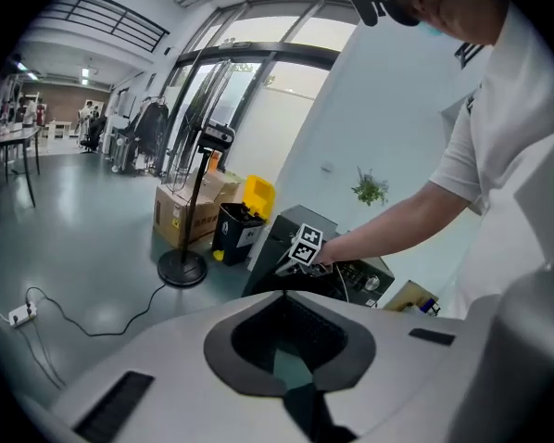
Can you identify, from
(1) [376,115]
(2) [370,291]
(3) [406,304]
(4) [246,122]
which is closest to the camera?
(2) [370,291]

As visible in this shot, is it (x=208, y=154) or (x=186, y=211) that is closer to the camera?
(x=208, y=154)

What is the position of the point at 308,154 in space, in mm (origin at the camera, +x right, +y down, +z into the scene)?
(283, -610, 1176)

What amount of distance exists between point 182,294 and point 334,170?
1.563 m

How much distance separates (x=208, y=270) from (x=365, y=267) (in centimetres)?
122.7

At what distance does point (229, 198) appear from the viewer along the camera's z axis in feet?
4.977

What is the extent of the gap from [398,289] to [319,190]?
1.331m

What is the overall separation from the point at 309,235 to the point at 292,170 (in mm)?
1011

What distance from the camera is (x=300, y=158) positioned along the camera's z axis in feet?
3.963

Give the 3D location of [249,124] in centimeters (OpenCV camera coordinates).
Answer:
(-36.6, -125.8, 160.9)

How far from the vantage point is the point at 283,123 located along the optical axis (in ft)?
4.714

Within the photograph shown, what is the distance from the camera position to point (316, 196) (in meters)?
1.209

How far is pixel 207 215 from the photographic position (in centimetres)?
132.6

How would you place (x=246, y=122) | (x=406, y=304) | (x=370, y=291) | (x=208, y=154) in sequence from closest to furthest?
(x=370, y=291) < (x=208, y=154) < (x=406, y=304) < (x=246, y=122)

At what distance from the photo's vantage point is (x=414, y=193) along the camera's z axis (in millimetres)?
896

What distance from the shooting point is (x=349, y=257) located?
35.3 cm

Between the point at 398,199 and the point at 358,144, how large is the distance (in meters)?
0.597

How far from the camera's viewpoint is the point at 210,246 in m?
1.456

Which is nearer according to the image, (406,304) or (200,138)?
(200,138)

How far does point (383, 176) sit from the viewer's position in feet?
3.222

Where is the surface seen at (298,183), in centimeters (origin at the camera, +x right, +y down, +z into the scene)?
(19.7, -35.4, 124.5)

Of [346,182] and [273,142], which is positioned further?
[273,142]

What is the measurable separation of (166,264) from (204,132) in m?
1.014
